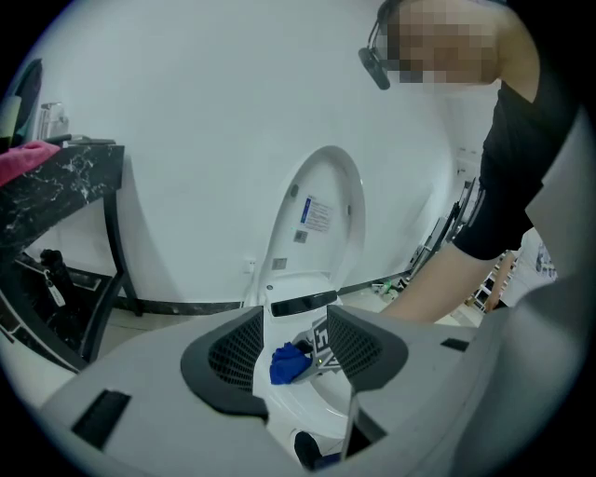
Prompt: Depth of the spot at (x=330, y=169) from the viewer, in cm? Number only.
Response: 41.4

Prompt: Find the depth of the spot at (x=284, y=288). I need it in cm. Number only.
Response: 48.4

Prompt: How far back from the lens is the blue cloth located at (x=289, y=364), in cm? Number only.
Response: 25.0

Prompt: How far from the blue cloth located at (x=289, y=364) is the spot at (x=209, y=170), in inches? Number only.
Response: 22.0

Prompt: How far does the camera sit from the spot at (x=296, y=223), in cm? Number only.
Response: 43.7

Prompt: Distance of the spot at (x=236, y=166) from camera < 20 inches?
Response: yes

